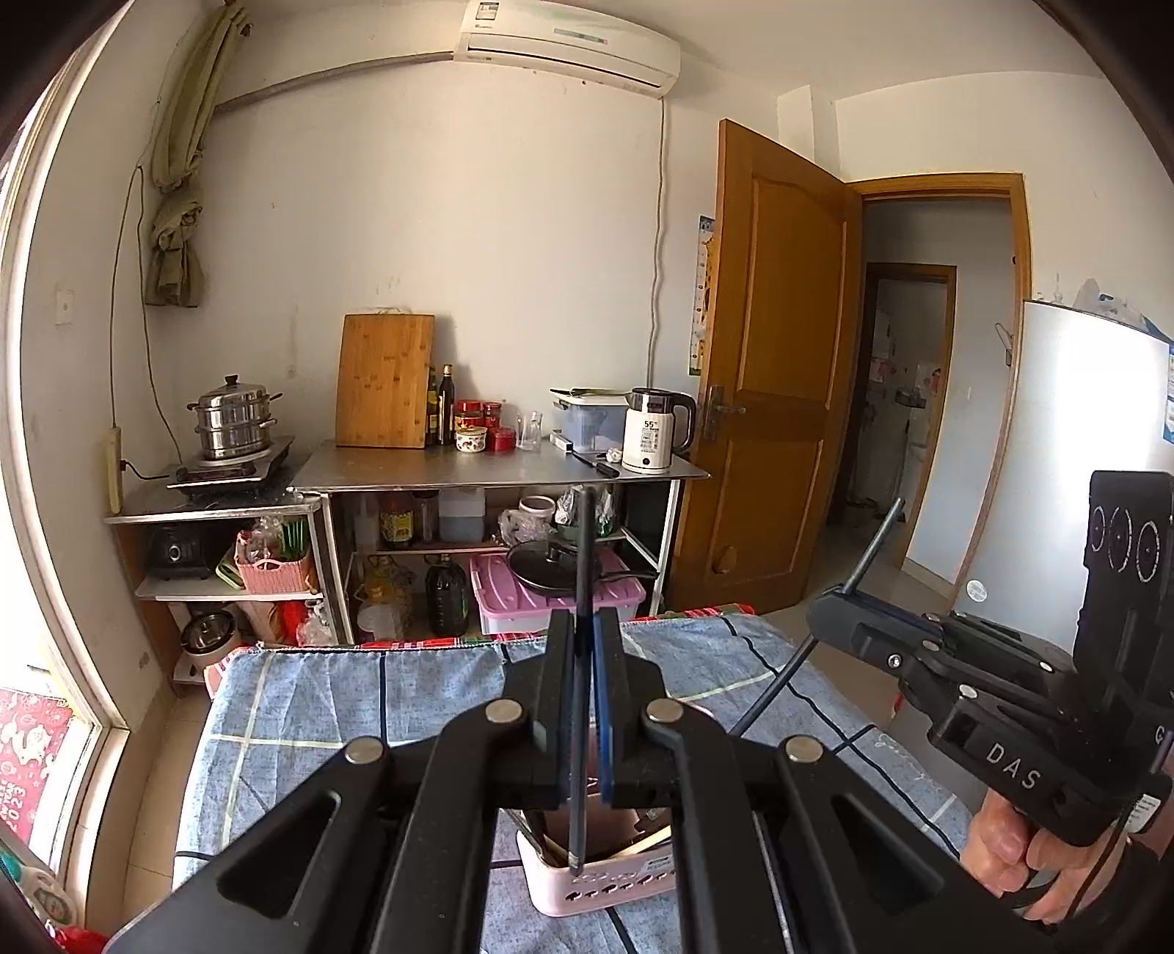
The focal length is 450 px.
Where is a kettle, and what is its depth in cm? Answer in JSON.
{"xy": [650, 422], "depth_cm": 126.6}
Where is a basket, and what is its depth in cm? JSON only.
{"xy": [266, 574], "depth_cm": 98.7}
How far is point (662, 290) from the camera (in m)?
1.594
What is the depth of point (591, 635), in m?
0.122
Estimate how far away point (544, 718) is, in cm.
8.0
